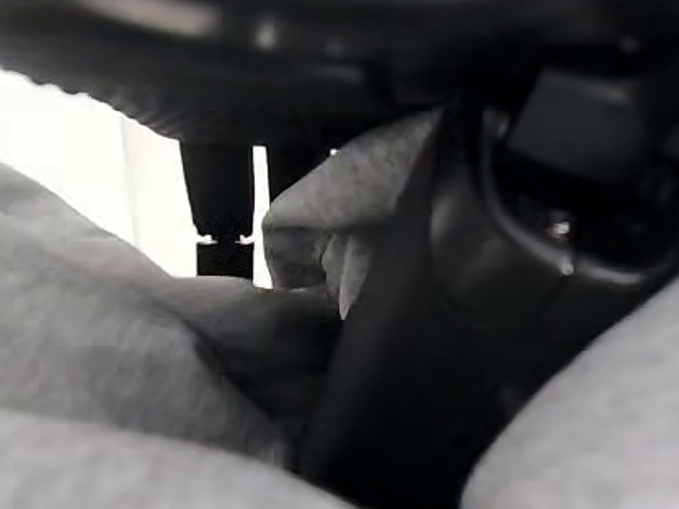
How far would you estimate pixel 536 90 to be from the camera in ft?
0.194

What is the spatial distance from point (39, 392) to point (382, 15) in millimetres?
70

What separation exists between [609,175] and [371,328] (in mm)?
36

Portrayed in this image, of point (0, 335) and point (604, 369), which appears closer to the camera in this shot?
point (604, 369)

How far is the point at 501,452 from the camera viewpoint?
0.058 m

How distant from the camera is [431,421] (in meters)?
0.068

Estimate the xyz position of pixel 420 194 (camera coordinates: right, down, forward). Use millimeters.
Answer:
(10, -7, 62)

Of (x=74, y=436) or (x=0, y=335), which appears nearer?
(x=74, y=436)

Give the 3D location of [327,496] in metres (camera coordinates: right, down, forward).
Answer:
(-0.001, 0.028, 0.054)

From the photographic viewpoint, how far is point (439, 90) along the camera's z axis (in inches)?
2.70

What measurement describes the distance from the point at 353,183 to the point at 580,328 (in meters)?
0.044

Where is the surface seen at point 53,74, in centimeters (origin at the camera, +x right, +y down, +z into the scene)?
(-3.7, -2.3, 6.9)

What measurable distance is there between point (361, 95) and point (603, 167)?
32mm

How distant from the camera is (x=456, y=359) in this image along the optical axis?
6.3 centimetres

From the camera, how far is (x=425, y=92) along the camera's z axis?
2.71 inches

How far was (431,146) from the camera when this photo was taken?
62 mm

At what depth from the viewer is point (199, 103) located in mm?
71

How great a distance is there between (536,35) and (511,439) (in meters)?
0.048

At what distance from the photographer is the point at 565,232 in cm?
6.0
